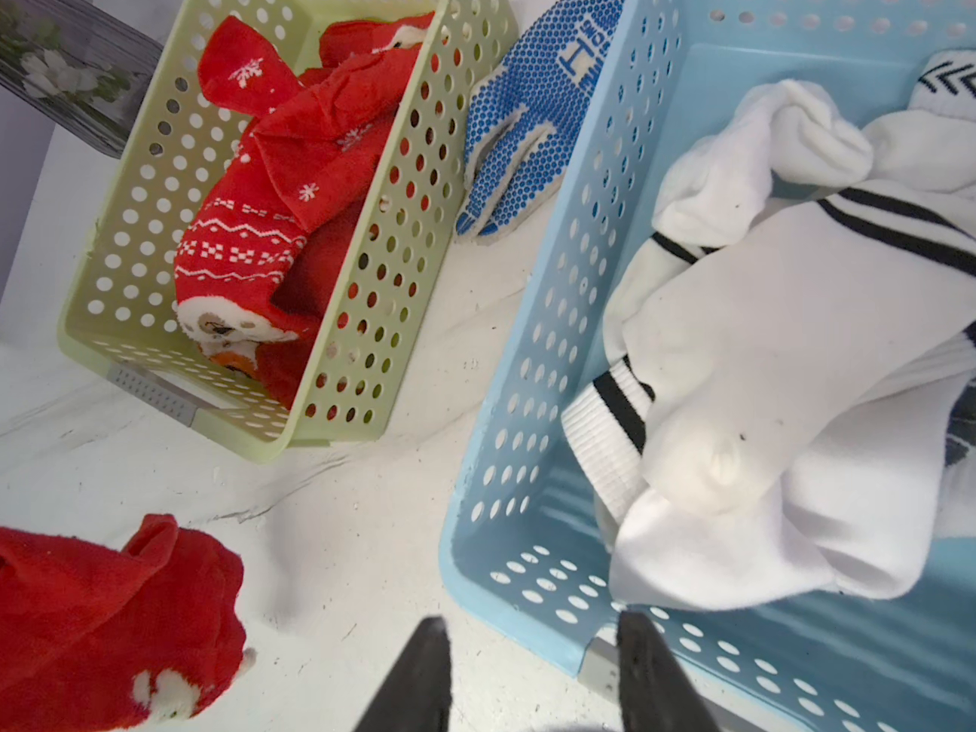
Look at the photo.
Query: Which way would a fan aimed from the blue dotted glove at the white sock near (x=786, y=133) push the air, right or left as seen by the camera?
Result: right
Query: If a cursor that belongs on the blue dotted glove sat on the white sock near (x=786, y=133) instead, which way would it be off, left or right?
Result: right
